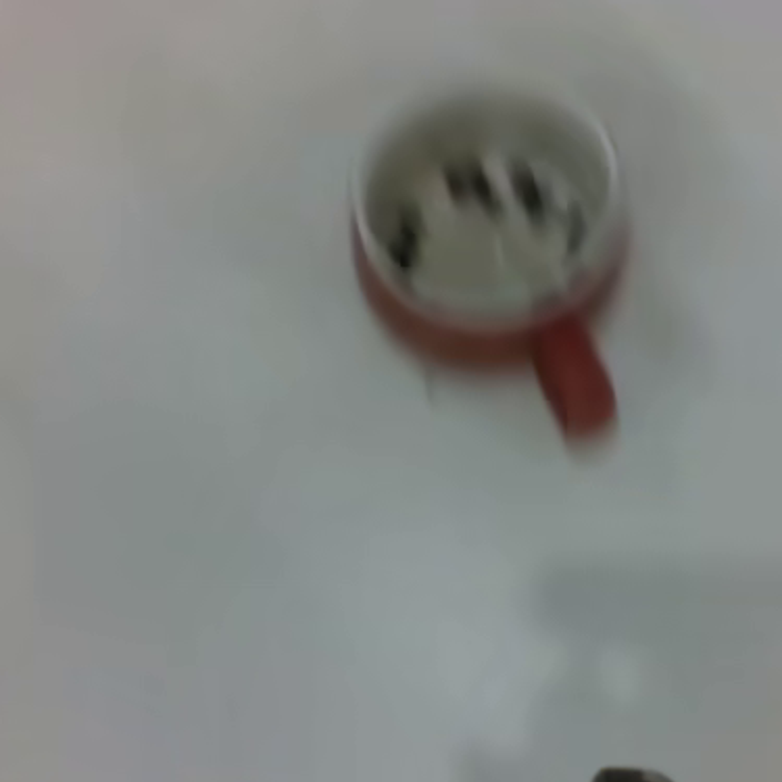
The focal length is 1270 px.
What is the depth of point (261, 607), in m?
0.46
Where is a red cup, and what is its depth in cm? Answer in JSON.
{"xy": [524, 322], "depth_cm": 39.8}
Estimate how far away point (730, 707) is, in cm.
45.1
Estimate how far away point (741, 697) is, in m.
0.45
